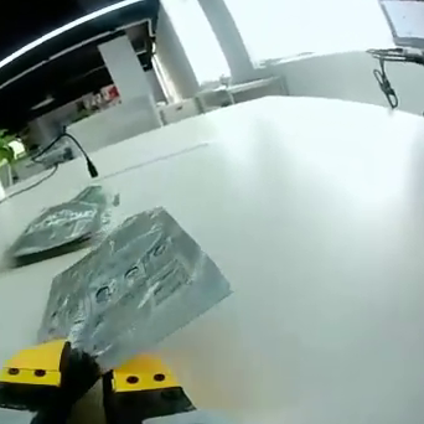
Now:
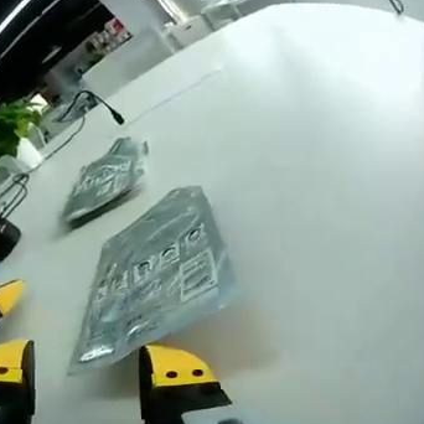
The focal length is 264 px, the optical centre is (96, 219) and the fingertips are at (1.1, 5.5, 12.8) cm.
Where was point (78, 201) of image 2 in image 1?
[31, 239]
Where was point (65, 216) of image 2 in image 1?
[13, 251]
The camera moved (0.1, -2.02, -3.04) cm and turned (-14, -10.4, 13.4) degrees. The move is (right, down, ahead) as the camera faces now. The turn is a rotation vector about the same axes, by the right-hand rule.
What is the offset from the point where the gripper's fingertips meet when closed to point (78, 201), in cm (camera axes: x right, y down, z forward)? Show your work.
Same point in image 1: (31, 239)
Lens distortion: small
Corrected for the turn = (31, 239) rotated by (14, 10.4, -13.4) degrees = (78, 184)
Shift in y = 184 - 201 = -17 px
Pixels from centre = 184 - 219 = -35 px
Depth = (focal length * move down - pixels from centre * move ahead) / shift = (264 * (-2.02) - (-35) * (-3.04)) / (-17) = (-533.28 - 106.4) / (-17) = -639.68 / (-17) = 37.6 cm
Right of the camera = (x - centre x) * depth / focal length = (78 - 96) * 37.6 / 264 = -2.6 cm
Down from the camera = (y - centre y) * depth / focal length = (201 - 219) * 37.6 / 264 = -2.6 cm
From the fingertips = (right, down, depth) - fingertips = (-2.6, -2.6, 37.6) - (1.1, 5.5, 12.8) = (-3.7, -8.1, 24.8) cm
Would the fingertips close on that exact spot? no
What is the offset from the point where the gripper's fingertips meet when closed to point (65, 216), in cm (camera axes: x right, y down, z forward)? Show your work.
Same point in image 1: (13, 251)
Lens distortion: too large to triangulate
Depth: about 36.7 cm
Right of the camera = (x - centre x) * depth / focal length = (65 - 96) * 36.7 / 264 = -4.3 cm
Down from the camera = (y - centre y) * depth / focal length = (216 - 219) * 36.7 / 264 = -0.4 cm
From the fingertips = (right, down, depth) - fingertips = (-4.3, -0.4, 36.7) - (1.1, 5.5, 12.8) = (-5.4, -5.9, 23.9) cm
Would the fingertips close on that exact spot? no
